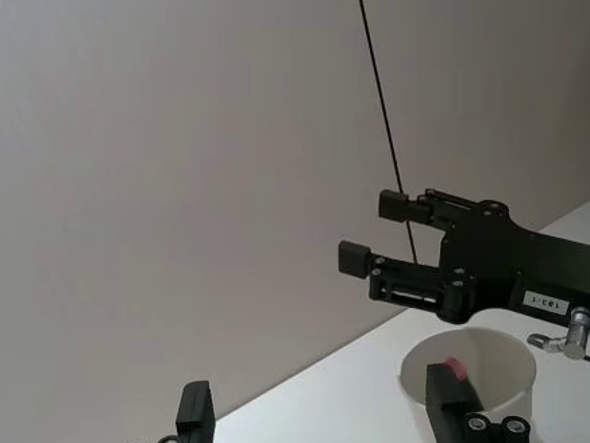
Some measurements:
- the spot at pixel (207, 22) depth value: 45.3 centimetres
- lens-to-white paper cup at (486, 362) distance: 36.7 centimetres
- the spot at pixel (508, 250) camera distance: 27.1 centimetres
- estimated depth of the spot at pixel (262, 380): 55.0 centimetres
- estimated depth of the spot at pixel (7, 97): 39.4 centimetres
